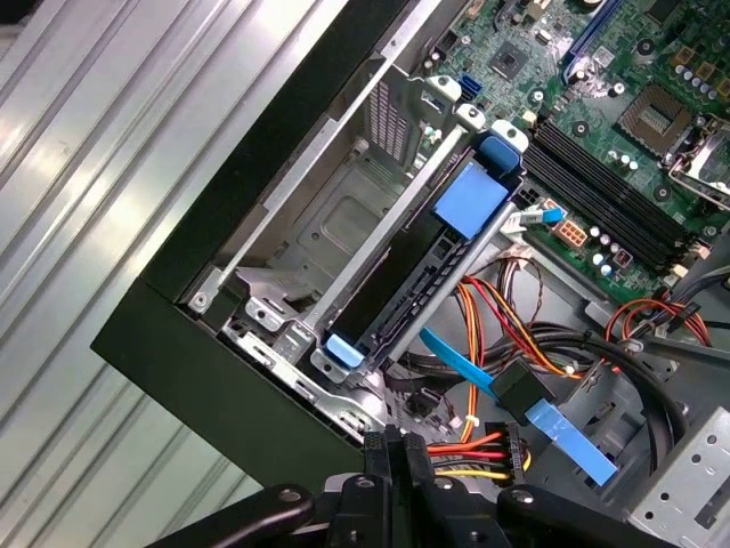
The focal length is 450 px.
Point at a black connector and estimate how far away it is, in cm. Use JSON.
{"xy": [518, 388], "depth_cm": 14.1}
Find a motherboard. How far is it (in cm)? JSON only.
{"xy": [614, 85], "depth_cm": 33.0}
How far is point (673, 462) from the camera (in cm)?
18.6
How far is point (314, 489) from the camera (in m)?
0.180
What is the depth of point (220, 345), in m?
0.179
